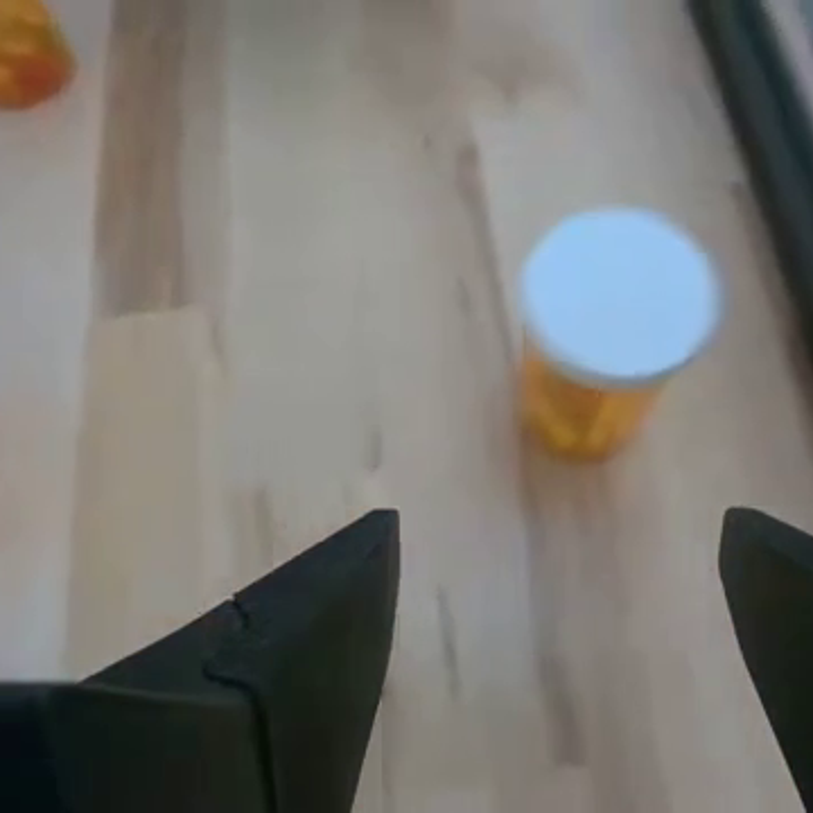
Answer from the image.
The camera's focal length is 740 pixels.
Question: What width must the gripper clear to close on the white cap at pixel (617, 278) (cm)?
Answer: 4.5 cm

